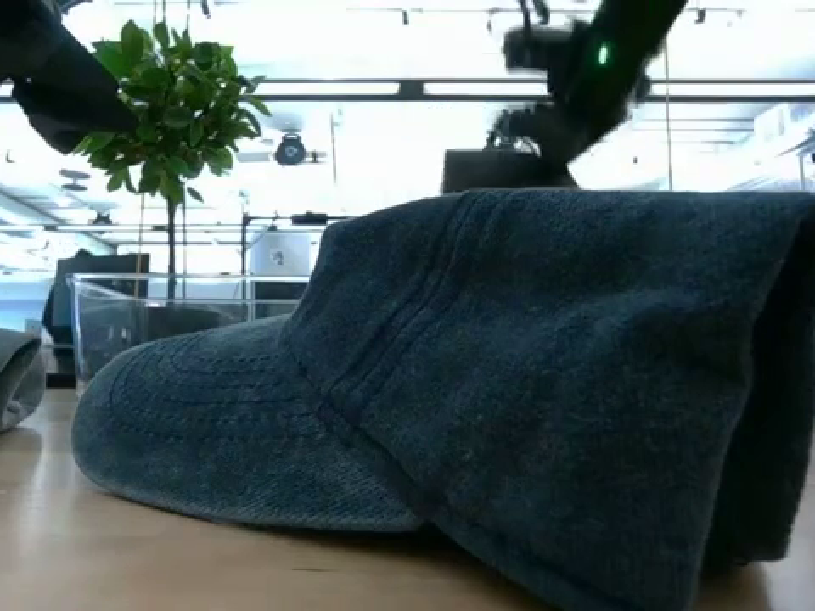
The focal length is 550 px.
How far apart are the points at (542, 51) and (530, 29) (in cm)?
2.0
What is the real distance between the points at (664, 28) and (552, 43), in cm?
8.0
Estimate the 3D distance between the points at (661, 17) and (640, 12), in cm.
1.5
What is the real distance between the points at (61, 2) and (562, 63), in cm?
37.1
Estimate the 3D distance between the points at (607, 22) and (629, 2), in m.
0.020
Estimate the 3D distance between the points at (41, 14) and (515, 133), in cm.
32.8
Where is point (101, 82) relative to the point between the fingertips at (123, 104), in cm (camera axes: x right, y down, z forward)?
-0.3, -0.4, -2.1
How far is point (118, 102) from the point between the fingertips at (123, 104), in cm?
2.3
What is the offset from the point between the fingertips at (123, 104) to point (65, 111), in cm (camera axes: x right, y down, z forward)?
-4.4, -0.4, 2.2
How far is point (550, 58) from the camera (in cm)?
45.5
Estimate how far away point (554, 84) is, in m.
0.461
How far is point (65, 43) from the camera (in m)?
0.296
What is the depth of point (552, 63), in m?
0.455
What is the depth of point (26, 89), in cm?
35.2
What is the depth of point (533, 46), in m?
0.446
